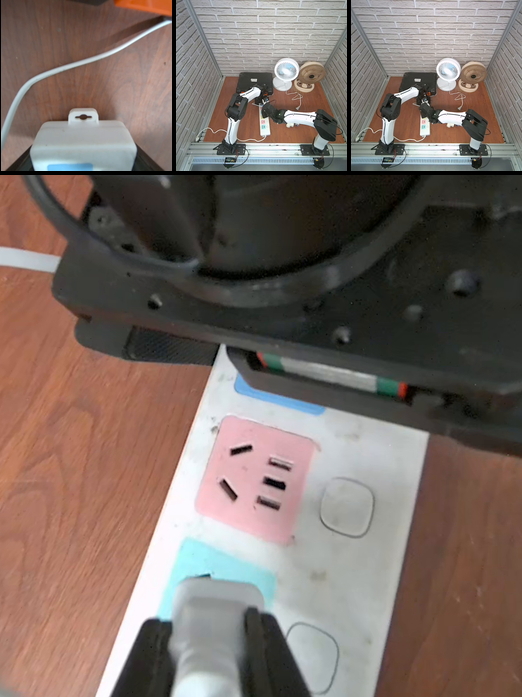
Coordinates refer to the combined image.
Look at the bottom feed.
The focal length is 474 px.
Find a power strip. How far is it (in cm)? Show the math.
Pixel: (362, 583)
Endpoints: (152, 535), (397, 591)
Size in the image = sqrt((397 - 152)**2 + (591 - 535)**2) = 251 px
Real size ~ 8.7 cm
Distance from the camera = focal length * real size / size in the image = 474 * 8.7 / 251 = 16.4 cm
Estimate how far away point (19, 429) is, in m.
0.215
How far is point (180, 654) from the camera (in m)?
0.081
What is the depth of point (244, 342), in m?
0.085
